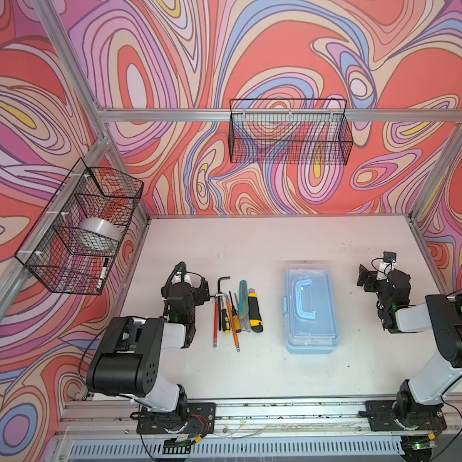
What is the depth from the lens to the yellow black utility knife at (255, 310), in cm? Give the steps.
Opposite edges: (255, 289), (255, 332)
Physical size ≈ 14.9 cm
Size in pixels = 332 − 289 = 43 px
Focal length ≈ 280 px
Distance = focal length × physical size / size in pixels = 280 × 14.9 / 43 = 97.0 cm
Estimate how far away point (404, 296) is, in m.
0.756
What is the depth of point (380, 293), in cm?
85.2
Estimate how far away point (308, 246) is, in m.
1.135
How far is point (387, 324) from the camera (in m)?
0.745
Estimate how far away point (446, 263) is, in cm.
106.9
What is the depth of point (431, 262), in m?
1.141
